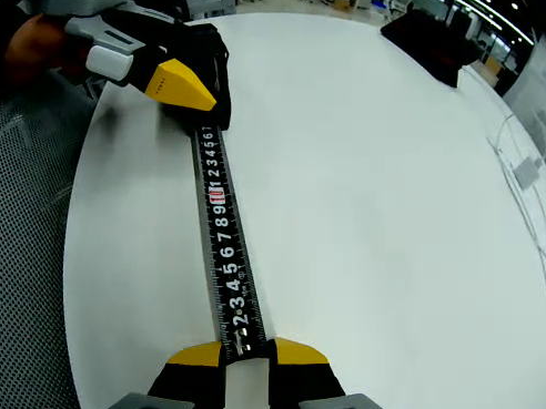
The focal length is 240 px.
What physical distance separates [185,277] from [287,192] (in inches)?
3.45

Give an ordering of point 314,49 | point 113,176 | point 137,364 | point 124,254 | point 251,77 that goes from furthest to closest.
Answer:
1. point 314,49
2. point 251,77
3. point 113,176
4. point 124,254
5. point 137,364

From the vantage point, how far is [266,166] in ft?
0.561

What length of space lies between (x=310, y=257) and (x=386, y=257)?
55mm

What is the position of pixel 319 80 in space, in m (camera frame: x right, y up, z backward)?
(0.053, 0.136, -0.229)

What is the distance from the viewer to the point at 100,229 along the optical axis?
0.454 ft

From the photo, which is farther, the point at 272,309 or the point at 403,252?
the point at 403,252

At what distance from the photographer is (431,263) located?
145mm

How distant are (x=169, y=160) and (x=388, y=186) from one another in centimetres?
17.4

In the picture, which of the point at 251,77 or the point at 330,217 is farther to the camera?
the point at 251,77

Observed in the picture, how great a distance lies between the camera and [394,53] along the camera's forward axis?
1.007 ft

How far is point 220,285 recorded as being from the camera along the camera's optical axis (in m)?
0.112

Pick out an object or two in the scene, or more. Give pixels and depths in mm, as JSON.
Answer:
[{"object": "blade", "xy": [224, 221], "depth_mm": 137}]

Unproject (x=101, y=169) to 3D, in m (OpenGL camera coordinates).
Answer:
(-0.146, 0.034, -0.163)

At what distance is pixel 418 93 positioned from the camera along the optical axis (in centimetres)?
25.0

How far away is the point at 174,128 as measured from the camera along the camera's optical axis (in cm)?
18.5

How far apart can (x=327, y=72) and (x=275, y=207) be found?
189 millimetres

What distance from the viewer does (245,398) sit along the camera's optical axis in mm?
99
